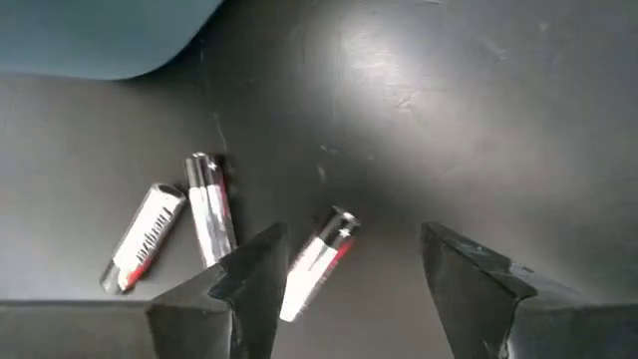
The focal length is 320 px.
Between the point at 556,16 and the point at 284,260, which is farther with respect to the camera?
the point at 556,16

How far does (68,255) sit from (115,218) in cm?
3.1

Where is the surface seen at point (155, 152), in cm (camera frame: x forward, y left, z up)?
(14.2, 7.4, 1.3)

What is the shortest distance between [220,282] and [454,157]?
10.4 cm

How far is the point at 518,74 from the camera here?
12.5cm

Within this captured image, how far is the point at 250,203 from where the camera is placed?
0.462ft

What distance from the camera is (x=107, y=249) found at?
149 mm

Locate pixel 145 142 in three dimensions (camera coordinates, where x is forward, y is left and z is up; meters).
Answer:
(0.142, 0.079, 0.018)

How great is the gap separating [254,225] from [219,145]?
1.50 inches

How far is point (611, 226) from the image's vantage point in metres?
0.13

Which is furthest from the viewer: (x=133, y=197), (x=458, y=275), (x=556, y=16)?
(x=133, y=197)

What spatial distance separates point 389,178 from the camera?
13.5cm

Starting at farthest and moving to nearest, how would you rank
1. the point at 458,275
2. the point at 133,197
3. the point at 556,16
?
the point at 133,197 → the point at 556,16 → the point at 458,275

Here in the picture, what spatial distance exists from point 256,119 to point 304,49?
35mm

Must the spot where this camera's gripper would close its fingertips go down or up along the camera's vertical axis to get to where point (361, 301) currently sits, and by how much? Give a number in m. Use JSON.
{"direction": "down", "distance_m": 0.034}

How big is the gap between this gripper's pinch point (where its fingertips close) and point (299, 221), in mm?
37

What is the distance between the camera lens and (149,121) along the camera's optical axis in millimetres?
141

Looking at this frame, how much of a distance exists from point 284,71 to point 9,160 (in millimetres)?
136

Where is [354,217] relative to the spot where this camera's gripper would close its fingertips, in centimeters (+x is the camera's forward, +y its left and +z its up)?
(2.8, -0.3, 0.3)

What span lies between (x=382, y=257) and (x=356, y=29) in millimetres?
95

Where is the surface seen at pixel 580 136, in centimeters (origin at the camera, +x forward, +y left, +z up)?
(12.6, -10.2, 1.8)

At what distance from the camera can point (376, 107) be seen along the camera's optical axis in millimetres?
132

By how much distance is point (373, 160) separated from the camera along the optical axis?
0.13m

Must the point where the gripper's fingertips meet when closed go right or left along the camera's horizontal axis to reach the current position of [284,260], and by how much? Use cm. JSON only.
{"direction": "left", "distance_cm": 2.2}

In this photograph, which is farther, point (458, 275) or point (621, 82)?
point (621, 82)

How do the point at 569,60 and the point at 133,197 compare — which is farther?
the point at 133,197

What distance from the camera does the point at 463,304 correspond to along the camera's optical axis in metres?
0.08
